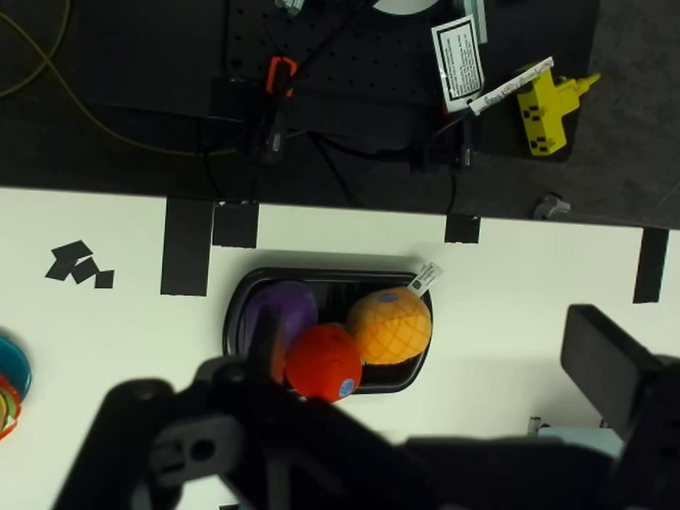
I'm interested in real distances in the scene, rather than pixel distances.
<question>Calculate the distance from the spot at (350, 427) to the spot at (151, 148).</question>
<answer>It comes to 133.6 centimeters.</answer>
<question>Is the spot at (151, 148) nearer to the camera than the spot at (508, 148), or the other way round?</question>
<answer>The spot at (508, 148), I think.</answer>
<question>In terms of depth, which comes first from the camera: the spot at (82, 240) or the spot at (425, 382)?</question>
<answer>The spot at (82, 240), it seems.</answer>
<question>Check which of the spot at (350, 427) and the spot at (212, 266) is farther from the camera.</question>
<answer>Farther: the spot at (212, 266)</answer>
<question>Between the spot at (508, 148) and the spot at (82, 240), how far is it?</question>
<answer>They're about 52.0 centimeters apart.</answer>
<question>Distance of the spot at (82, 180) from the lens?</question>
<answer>About 126.8 centimeters.</answer>
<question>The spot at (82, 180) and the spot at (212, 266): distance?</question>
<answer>Just about 86.9 centimeters.</answer>
